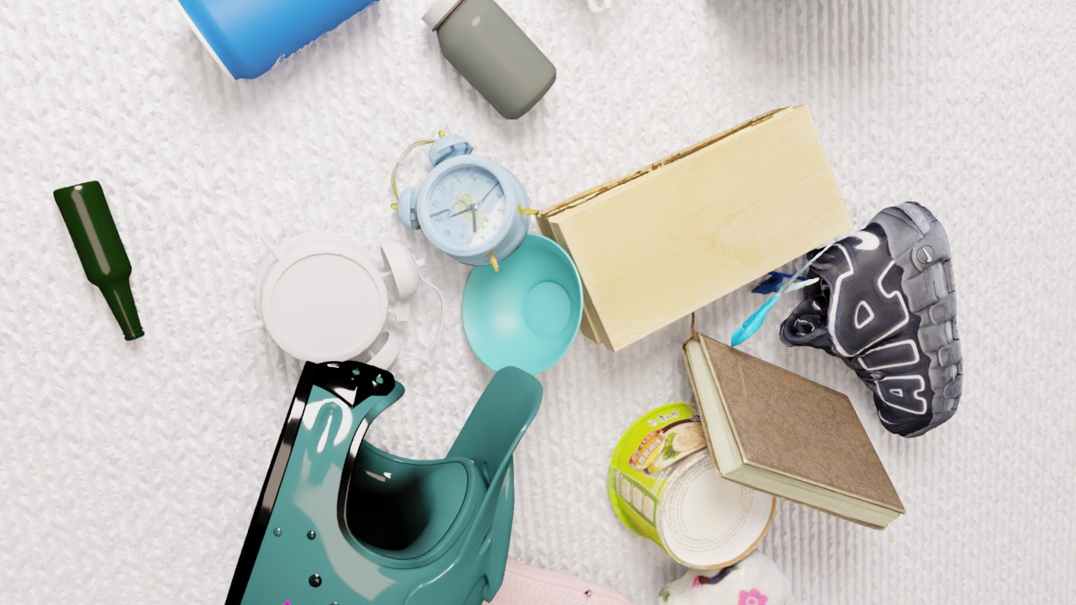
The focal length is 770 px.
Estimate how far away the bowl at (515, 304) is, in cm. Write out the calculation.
Opposite edges: (532, 233), (532, 375)
True size parallel to the image plane ≈ 12.2 cm
Apparent size = 375 - 233 = 142 px
Distance from the camera = focal length × true size / apparent size = 770 × 12.2 / 142 = 66.2 cm
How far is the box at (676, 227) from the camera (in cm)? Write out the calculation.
Opposite edges: (582, 283), (834, 175)
True size parallel to the image plane ≈ 24.3 cm
Apparent size = √((834 - 582)² + (283 - 175)²) = 274 px
Distance from the camera = focal length × true size / apparent size = 770 × 24.3 / 274 = 68.3 cm
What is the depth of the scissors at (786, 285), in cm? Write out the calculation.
Opposite edges: (730, 346), (835, 240)
True size parallel to the image plane ≈ 13.4 cm
Apparent size = √((835 - 730)² + (346 - 240)²) = 149 px
Distance from the camera = focal length × true size / apparent size = 770 × 13.4 / 149 = 69.2 cm
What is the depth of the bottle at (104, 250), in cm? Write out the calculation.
Opposite edges: (75, 184), (138, 338)
True size parallel to the image plane ≈ 12.7 cm
Apparent size = √((138 - 75)² + (338 - 184)²) = 166 px
Distance from the camera = focal length × true size / apparent size = 770 × 12.7 / 166 = 58.9 cm
